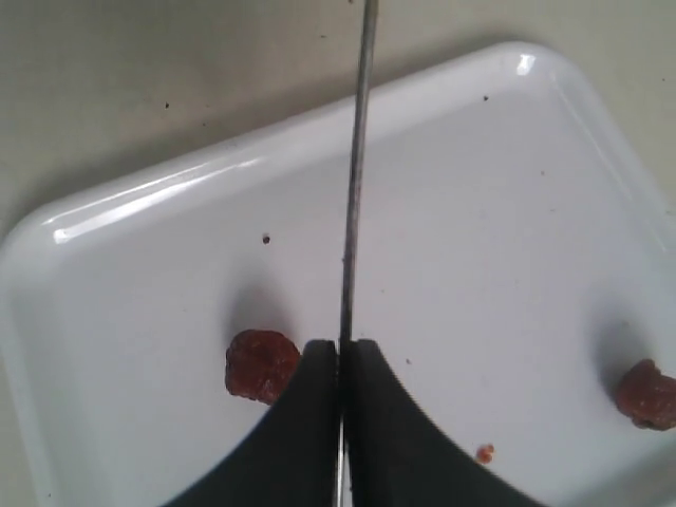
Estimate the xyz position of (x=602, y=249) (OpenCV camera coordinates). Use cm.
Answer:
(10.7, 0.7, 21.2)

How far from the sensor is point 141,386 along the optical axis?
0.613 ft

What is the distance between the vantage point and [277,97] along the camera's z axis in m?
0.228

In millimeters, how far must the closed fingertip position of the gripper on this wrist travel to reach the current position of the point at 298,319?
78

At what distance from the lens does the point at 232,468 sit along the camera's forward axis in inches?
2.73

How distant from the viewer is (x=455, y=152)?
0.730 ft

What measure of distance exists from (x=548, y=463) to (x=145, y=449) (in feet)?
0.462

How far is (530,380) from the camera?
0.194 metres

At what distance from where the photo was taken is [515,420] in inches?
7.45

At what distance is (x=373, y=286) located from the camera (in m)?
0.202

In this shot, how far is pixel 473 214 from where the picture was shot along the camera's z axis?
21.4 centimetres

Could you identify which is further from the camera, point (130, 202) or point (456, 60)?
point (456, 60)

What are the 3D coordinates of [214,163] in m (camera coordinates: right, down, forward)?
(-0.048, -0.027, 0.206)

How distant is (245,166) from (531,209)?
119 mm

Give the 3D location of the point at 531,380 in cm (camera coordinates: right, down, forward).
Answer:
(7.2, 5.5, 19.4)

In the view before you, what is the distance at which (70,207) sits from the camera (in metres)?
0.197

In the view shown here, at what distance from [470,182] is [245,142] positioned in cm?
9.4

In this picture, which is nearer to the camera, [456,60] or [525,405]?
[525,405]

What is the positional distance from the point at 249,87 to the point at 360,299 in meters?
0.105

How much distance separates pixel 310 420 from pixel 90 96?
195mm

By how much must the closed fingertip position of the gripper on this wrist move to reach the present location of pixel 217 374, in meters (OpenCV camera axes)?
(-0.045, 0.018, 0.069)

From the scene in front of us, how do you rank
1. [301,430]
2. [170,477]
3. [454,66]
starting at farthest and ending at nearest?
1. [454,66]
2. [170,477]
3. [301,430]

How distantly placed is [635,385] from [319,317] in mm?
113

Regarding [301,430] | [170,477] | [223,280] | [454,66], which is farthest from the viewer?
[454,66]

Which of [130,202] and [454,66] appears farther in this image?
[454,66]

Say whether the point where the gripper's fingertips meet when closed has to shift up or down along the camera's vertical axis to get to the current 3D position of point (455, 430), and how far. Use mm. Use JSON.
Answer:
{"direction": "down", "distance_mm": 37}

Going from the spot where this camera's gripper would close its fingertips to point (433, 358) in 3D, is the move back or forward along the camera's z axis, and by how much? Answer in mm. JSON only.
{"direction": "forward", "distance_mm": 75}
